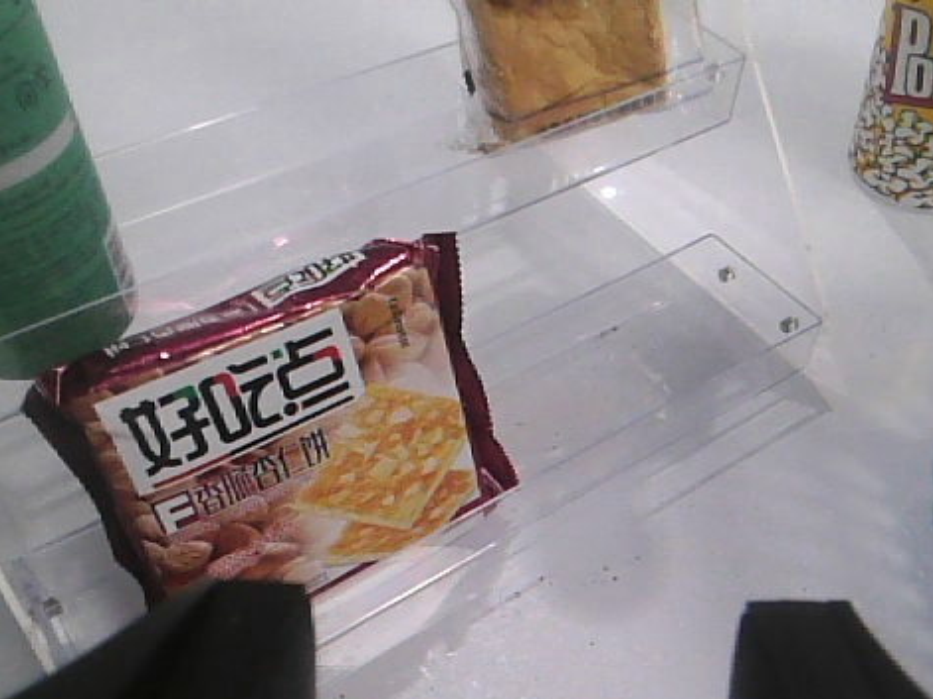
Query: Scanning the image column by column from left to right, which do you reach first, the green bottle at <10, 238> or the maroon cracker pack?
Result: the green bottle
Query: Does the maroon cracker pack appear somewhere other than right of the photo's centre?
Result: yes
